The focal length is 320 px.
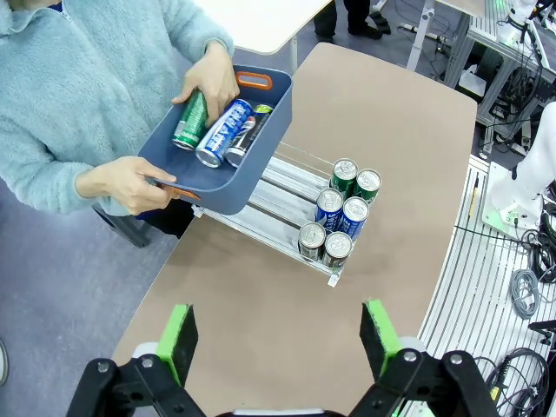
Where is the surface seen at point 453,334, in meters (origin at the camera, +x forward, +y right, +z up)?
(0.718, 0.476, -0.335)

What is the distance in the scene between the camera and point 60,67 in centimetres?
40.6

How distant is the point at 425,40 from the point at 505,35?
49.82 inches

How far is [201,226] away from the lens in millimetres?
744

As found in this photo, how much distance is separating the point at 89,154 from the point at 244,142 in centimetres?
31.4

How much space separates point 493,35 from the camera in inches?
49.37

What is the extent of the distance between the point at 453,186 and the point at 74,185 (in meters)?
0.865

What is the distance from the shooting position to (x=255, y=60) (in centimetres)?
223.2

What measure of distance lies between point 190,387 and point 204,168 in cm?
47.0

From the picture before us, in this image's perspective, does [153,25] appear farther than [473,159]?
No

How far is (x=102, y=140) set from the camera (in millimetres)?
535

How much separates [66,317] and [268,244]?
1.608 m

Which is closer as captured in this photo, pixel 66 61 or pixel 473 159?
pixel 66 61

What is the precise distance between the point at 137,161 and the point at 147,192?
5.4 cm

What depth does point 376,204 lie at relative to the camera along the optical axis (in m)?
0.739

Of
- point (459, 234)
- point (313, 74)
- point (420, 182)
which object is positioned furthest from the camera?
point (313, 74)

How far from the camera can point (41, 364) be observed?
1.385 metres

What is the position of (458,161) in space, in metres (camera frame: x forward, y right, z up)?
(0.775, 0.505, 0.141)

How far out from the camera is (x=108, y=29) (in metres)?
0.451

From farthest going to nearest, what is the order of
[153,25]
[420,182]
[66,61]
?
[420,182], [153,25], [66,61]

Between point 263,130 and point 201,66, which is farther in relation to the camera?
point 201,66

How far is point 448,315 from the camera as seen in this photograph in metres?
0.740

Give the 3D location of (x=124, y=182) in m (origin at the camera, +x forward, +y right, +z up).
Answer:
(0.433, -0.232, 0.044)
